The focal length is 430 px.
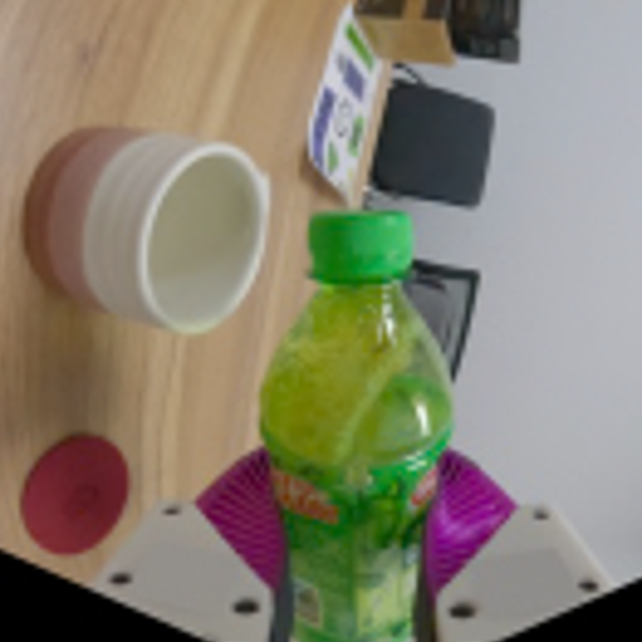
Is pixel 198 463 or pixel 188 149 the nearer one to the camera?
pixel 188 149

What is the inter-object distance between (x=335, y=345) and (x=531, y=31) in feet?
5.669

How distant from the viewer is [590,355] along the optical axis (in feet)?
4.286

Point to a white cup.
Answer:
[154,227]

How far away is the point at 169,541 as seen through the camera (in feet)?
0.278

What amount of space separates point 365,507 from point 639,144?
1650mm

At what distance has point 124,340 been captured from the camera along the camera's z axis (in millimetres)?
228

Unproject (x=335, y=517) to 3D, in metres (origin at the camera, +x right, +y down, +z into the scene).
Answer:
(0.003, 0.050, 0.100)

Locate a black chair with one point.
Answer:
(404, 134)

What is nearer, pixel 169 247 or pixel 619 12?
pixel 169 247

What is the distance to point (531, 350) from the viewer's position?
1389mm

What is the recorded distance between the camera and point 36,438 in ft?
0.583

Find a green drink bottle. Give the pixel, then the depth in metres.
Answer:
(360, 414), 0.096 metres

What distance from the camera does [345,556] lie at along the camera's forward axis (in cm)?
10.5

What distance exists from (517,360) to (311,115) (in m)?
1.322

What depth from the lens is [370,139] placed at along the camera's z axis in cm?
49.5

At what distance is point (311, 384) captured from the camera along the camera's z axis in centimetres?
10.0

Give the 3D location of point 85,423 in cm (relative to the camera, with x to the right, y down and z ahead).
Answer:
(-13.3, 6.1, 21.1)

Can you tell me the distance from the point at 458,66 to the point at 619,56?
66.8 cm

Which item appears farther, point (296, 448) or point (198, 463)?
point (198, 463)
